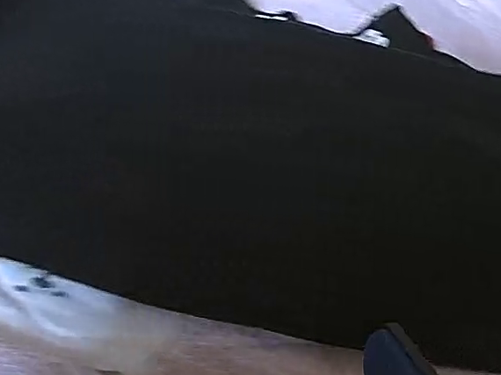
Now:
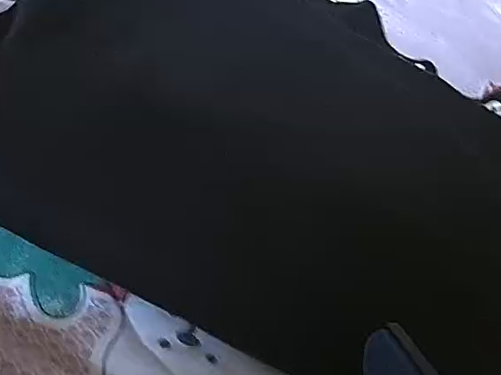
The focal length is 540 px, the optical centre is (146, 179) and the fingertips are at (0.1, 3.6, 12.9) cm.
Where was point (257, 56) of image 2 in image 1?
[106, 51]
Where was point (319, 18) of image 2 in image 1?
[174, 3]
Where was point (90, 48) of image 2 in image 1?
out of view
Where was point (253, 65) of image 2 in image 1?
[101, 59]
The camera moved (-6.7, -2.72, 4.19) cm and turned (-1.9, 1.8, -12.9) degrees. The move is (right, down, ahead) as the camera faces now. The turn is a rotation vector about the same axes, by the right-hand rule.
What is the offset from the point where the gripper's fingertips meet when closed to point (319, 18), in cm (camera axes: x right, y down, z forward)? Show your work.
Match in image 1: (174, 3)
Lens distortion: too large to triangulate
Depth by eye ≈ 28.8 cm
Right of the camera ≈ 9.9 cm
Down from the camera ≈ -9.2 cm
From the fingertips = (right, down, depth) - fingertips = (9.9, -9.2, 28.8) - (0.1, 3.6, 12.9) = (9.8, -12.8, 15.9) cm
Would the fingertips close on that exact spot? no
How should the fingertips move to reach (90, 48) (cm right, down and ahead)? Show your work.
Match in image 1: out of view, so can't triangulate
Depth by eye ≈ 21.4 cm
Right of the camera = (x - centre x) * depth / focal length = (90 - 146) * 21.4 / 540 = -2.2 cm
Down from the camera = (y - centre y) * depth / focal length = (48 - 179) * 21.4 / 540 = -5.2 cm
From the fingertips = (right, down, depth) - fingertips = (-2.2, -5.2, 21.4) - (0.1, 3.6, 12.9) = (-2.3, -8.8, 8.5) cm
Would the fingertips close on that exact spot? no
